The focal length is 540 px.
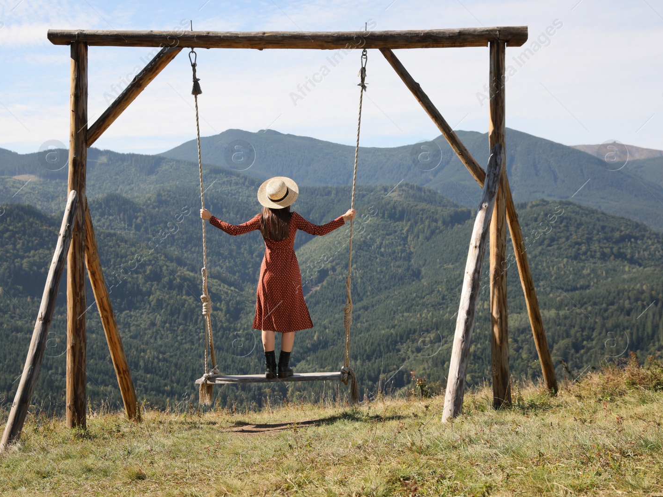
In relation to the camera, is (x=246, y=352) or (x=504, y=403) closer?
(x=504, y=403)

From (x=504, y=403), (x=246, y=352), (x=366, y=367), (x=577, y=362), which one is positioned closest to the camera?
(x=504, y=403)

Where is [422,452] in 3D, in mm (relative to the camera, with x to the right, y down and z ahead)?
(609, 1368, 3600)

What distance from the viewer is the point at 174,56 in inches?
226

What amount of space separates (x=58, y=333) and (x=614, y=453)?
68.1 m

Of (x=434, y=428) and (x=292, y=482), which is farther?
(x=434, y=428)

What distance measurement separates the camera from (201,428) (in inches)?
227

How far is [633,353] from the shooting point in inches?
243

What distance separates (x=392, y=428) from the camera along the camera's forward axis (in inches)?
185

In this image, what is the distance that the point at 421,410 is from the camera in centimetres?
595

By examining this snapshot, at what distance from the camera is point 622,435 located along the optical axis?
346 centimetres

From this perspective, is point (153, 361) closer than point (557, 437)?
No

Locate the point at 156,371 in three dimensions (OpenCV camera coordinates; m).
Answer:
(-21.26, 14.99, 65.31)

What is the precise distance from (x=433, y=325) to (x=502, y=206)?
66.2 metres

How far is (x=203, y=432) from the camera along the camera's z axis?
18.1 ft

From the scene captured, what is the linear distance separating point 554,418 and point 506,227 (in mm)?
1913

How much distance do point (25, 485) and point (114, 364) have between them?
239 cm

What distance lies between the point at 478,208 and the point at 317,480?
3192 millimetres

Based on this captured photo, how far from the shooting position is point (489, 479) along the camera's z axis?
9.74 feet

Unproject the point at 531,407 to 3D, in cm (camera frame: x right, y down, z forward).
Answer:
(205, 163, 549)

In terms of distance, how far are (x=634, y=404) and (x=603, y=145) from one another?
17.4 meters

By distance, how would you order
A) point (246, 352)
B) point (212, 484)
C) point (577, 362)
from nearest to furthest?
1. point (212, 484)
2. point (577, 362)
3. point (246, 352)

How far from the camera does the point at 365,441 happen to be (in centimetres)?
403
